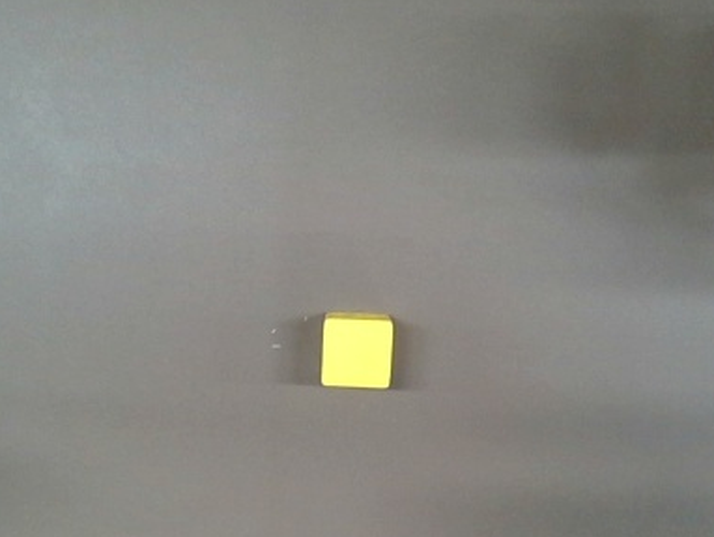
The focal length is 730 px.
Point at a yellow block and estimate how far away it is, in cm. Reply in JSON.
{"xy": [357, 339], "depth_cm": 51.9}
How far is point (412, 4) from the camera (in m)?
0.527
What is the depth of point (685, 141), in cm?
53.8
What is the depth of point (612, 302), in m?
0.560
